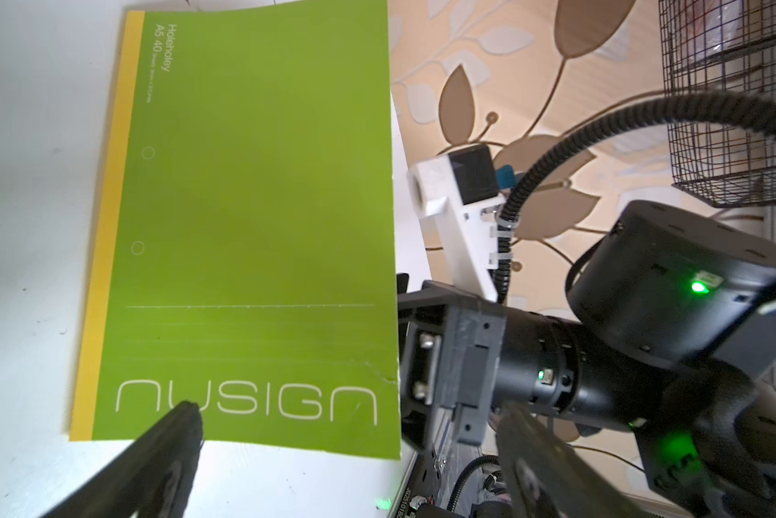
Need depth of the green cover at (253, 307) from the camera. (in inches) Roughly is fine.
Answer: about 5 in
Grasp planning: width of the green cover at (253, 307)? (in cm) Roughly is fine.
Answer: about 14 cm
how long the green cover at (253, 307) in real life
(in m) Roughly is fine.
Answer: about 0.20 m
